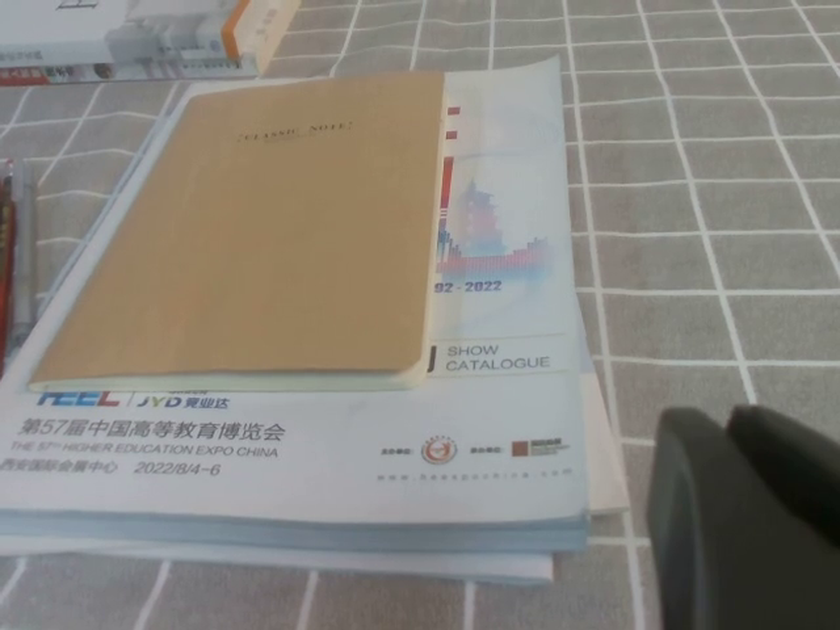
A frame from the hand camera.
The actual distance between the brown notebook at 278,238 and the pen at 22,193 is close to 166mm.
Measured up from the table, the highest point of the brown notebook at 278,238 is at 29mm.
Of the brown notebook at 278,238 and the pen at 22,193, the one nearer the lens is the brown notebook.
